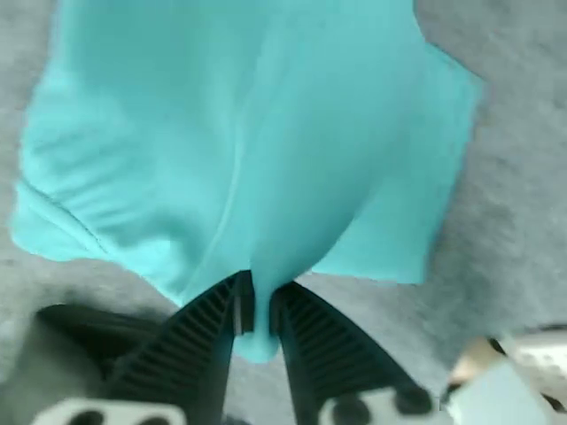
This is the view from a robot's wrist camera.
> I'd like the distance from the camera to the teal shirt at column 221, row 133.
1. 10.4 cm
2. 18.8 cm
2
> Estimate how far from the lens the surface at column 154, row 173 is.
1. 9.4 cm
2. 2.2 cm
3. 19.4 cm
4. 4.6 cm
3
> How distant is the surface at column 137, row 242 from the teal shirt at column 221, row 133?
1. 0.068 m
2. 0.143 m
1
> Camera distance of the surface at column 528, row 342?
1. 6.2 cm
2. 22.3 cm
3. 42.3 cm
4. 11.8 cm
2
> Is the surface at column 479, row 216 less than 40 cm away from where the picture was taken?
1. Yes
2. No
1
